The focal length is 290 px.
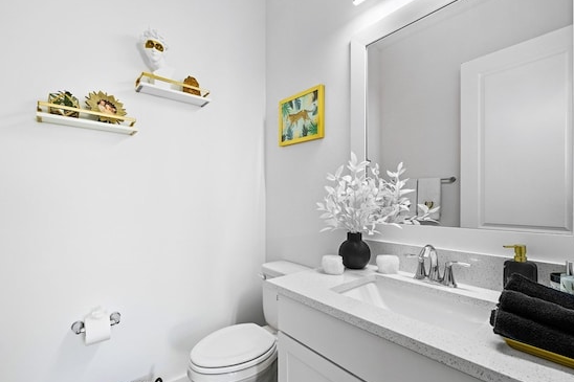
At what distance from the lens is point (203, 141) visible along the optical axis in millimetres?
1819

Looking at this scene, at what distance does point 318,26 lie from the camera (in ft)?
5.56

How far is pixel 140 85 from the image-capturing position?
151cm

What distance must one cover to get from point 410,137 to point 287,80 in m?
0.97

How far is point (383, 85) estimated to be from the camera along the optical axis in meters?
1.38

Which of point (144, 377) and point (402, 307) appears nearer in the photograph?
point (402, 307)

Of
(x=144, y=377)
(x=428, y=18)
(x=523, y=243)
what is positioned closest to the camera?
(x=523, y=243)

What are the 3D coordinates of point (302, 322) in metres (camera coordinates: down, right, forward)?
(0.47, 0.05, 1.00)

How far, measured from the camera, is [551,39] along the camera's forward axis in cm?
93

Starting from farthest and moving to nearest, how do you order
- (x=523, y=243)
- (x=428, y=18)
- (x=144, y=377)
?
(x=144, y=377) > (x=428, y=18) > (x=523, y=243)

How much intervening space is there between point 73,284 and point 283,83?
5.46 feet

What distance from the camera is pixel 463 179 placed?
1.11 m

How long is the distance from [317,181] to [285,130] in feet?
1.47

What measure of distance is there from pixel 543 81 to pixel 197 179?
65.0 inches

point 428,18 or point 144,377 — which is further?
point 144,377

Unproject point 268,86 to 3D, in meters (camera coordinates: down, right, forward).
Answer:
(-0.75, -0.13, 2.09)

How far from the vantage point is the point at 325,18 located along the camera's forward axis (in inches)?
65.3

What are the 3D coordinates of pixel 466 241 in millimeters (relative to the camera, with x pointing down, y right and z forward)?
(192, 678, 1078)

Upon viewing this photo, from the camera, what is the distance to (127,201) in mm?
1547

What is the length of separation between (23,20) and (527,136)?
2111 millimetres

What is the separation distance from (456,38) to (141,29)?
1.58 metres

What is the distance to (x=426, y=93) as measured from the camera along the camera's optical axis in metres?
1.23
